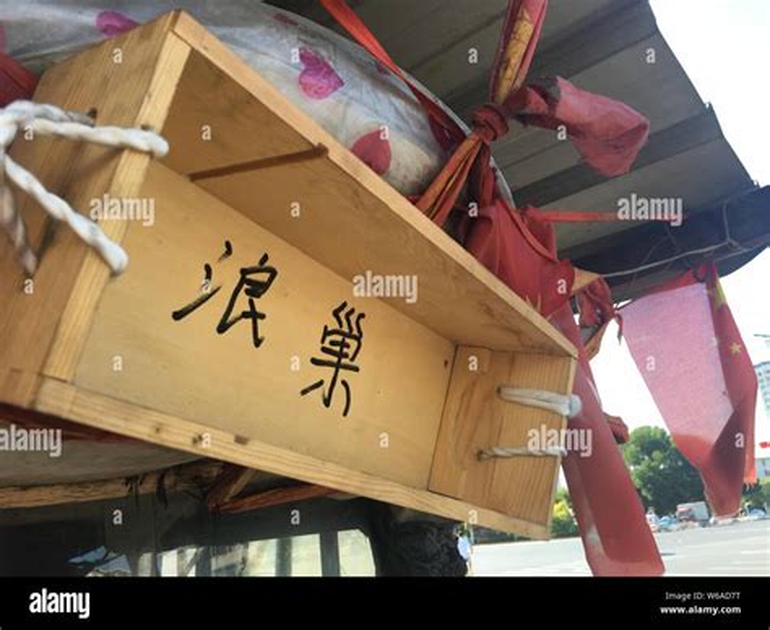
### which is deeper the red cloth at (603, 483) or the wooden plank at (260, 457)
Answer in a sentence.
In terms of distance to the camera, between the red cloth at (603, 483) and the wooden plank at (260, 457) the larger belongs to the red cloth.

### Looking at the wooden plank at (260, 457), how wide is it? Answer in a sentence.
A gripper closing on the wooden plank at (260, 457) needs an opening of about 15 millimetres.

